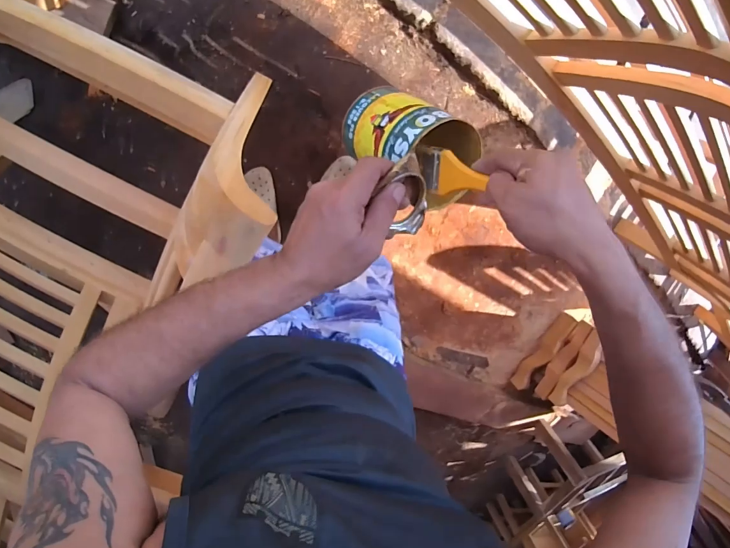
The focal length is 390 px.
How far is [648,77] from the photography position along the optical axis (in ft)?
1.47

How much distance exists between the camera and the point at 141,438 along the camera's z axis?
1566 millimetres

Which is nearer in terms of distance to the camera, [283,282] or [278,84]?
[283,282]

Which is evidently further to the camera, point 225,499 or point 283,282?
point 283,282

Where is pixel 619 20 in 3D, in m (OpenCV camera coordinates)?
(0.359, -0.366, 0.388)

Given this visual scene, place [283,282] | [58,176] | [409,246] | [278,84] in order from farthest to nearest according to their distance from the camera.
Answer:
[409,246], [278,84], [58,176], [283,282]

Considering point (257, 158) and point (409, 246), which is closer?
point (257, 158)

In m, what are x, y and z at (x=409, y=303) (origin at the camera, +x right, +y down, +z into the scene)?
(0.176, 0.116, 1.560)

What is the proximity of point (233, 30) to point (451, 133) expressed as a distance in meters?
0.87

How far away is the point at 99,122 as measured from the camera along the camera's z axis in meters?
0.94

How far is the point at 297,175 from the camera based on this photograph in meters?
1.17

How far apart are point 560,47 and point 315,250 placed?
0.62 meters

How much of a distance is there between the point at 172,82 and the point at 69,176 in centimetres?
35.3

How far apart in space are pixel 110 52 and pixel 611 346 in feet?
2.84

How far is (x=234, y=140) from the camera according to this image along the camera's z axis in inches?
23.63

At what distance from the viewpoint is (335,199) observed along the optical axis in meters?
0.32

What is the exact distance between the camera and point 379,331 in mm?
661

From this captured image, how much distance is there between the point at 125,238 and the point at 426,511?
1.32m

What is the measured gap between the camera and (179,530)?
172 millimetres

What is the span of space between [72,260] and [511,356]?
191.4cm

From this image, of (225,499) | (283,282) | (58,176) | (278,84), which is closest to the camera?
(225,499)

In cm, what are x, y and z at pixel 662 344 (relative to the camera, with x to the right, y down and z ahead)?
(22.9, 5.7, 23.7)

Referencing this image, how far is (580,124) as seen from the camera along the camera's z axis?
79.4cm
